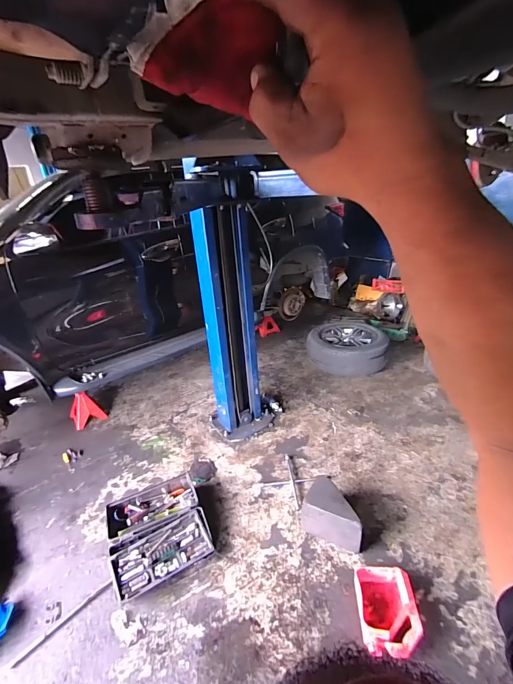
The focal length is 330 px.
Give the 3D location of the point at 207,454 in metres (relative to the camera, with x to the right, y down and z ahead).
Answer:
(-0.314, 0.725, 2.125)

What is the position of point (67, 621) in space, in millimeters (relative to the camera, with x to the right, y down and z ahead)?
(-768, 1137, 1343)

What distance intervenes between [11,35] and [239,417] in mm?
2166

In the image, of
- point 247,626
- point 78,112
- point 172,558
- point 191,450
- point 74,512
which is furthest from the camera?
point 191,450

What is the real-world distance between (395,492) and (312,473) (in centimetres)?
44.9

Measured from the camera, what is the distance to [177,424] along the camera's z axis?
96.81 inches

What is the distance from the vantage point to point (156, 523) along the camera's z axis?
163.6cm

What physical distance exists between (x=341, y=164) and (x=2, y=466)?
2838mm

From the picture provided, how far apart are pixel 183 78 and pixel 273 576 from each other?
171.3 centimetres

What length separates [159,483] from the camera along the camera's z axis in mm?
1915

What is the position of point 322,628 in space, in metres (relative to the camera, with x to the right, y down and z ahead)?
(0.252, 1.094, 1.261)

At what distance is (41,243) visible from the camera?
179.9 centimetres

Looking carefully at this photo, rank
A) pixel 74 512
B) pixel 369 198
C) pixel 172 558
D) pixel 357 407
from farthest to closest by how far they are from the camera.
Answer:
pixel 357 407
pixel 74 512
pixel 172 558
pixel 369 198

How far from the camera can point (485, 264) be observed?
202 mm

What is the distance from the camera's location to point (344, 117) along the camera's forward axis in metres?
0.171

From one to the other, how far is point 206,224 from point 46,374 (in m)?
1.374

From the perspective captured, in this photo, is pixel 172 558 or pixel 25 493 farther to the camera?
pixel 25 493

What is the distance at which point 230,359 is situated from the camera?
215.5 centimetres

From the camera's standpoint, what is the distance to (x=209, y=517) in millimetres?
1651

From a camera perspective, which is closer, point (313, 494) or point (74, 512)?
point (313, 494)

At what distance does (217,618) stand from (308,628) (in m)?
0.358

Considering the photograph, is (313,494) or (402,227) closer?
(402,227)

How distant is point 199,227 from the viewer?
1796mm
